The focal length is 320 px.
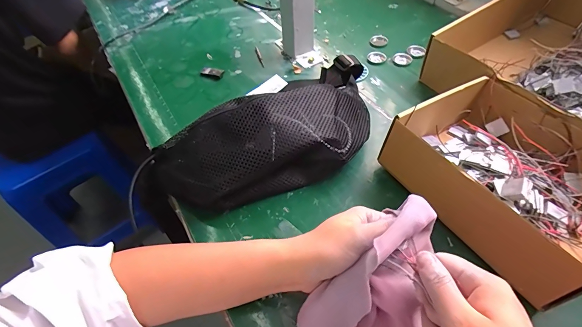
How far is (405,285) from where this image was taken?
0.248 meters

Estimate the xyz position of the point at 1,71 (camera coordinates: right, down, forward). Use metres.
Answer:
(-0.596, -0.191, 0.638)

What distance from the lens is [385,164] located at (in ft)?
1.210

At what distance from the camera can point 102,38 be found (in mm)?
627

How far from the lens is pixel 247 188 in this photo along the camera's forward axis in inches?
13.63

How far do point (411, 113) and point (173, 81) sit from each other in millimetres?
372

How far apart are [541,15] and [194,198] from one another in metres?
0.627

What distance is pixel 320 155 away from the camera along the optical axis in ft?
1.209

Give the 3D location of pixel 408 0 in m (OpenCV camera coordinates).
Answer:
(0.251, -0.351, 0.687)

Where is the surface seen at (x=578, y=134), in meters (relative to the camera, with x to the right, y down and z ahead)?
(0.306, -0.031, 0.344)

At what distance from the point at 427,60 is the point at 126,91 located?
0.475 m

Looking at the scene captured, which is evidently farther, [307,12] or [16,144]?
[16,144]

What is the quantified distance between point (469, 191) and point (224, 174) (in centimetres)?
23.7

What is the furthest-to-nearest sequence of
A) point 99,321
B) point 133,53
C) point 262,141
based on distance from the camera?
point 133,53 → point 262,141 → point 99,321

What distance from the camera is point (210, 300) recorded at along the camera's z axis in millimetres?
282

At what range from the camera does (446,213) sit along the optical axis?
31.3cm

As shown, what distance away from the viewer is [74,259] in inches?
10.49

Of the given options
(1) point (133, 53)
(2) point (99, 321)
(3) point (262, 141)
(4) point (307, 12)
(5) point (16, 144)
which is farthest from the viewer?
(5) point (16, 144)

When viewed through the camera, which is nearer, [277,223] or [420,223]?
[420,223]

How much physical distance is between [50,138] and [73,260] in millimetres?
794

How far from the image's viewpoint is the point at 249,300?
0.928 ft

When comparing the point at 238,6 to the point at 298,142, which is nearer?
the point at 298,142

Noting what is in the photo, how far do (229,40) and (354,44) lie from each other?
23.6 cm
